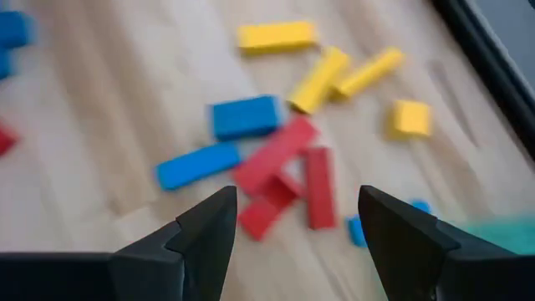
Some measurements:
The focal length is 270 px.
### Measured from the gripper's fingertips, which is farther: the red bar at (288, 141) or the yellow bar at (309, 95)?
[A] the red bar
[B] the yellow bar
[B] the yellow bar

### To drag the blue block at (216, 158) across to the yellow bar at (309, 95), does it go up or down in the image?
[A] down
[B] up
[B] up

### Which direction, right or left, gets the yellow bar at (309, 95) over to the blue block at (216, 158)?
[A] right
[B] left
[B] left

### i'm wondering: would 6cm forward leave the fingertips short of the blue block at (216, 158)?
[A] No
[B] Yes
[B] Yes

